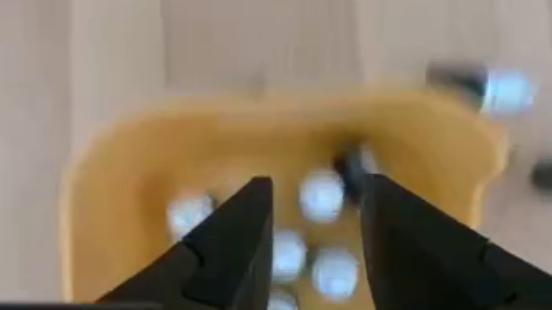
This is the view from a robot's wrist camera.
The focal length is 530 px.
The surface at [51, 265] and the surface at [375, 206] are 20.7 centimetres apart.
Relative to the camera, the surface at [75, 77] sits at a depth of 25.9 centimetres.
The straight-line distance between the surface at [130, 179] and the surface at [75, 77] is 8.7 centimetres.
Seen from the camera, of the surface at [375, 206] and the surface at [302, 64] the further one is the surface at [302, 64].
